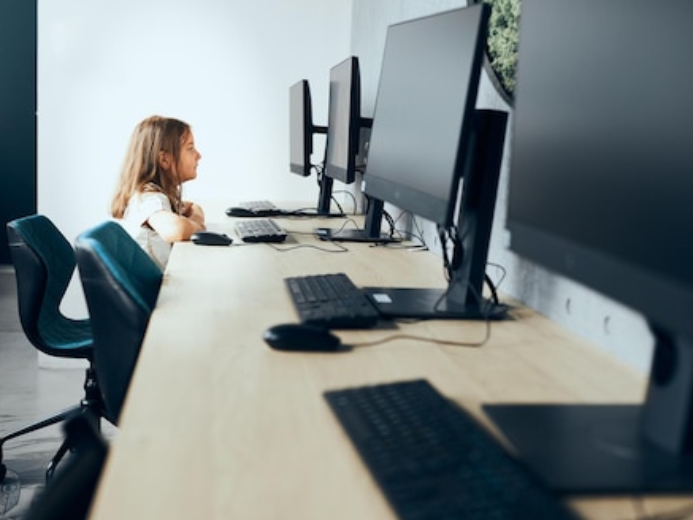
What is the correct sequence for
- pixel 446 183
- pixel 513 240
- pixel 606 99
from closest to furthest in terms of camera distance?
pixel 606 99 < pixel 513 240 < pixel 446 183

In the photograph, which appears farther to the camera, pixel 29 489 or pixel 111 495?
pixel 29 489

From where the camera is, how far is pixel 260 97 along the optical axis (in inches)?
175

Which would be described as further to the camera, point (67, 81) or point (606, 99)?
point (67, 81)

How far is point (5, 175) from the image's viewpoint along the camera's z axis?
680 cm

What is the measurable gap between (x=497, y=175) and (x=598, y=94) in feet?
2.04

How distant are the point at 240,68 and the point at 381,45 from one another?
1173mm

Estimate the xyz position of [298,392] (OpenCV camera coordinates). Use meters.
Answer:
(-0.06, 0.18, 1.11)

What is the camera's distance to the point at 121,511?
75 cm

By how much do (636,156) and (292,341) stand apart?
2.12 feet

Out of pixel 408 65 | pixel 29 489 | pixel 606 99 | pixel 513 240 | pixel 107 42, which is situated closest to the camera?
pixel 606 99

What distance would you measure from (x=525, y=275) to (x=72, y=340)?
1.68m

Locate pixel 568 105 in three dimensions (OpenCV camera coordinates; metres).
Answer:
(0.28, -0.19, 1.02)

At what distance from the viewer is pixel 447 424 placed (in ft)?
2.97

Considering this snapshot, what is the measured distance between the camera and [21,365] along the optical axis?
4.33 m

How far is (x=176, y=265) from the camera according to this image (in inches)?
83.8

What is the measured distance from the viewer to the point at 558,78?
106cm

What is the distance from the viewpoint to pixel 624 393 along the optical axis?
3.73 feet

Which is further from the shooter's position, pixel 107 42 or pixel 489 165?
pixel 107 42

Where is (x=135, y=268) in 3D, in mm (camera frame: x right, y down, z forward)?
(-518, 22, 2087)

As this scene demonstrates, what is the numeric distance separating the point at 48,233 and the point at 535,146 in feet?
6.83

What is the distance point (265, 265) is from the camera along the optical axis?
2154mm

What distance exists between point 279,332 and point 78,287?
339cm
